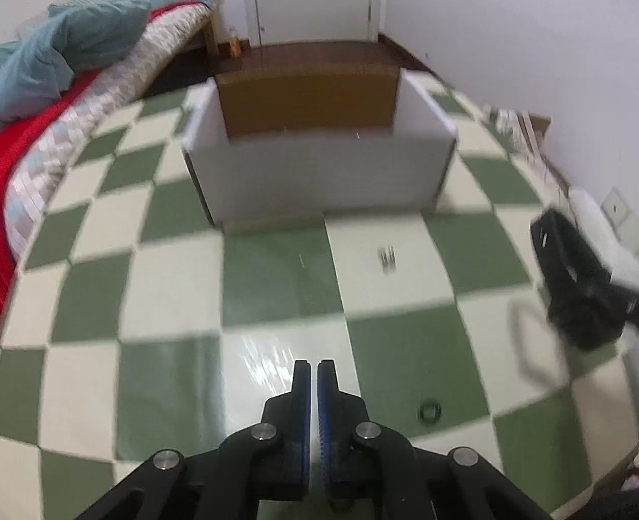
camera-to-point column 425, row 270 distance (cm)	20.9
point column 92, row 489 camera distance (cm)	11.4
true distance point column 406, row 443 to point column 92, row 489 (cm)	19.2
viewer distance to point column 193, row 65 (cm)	170.9
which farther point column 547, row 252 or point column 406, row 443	point column 547, row 252
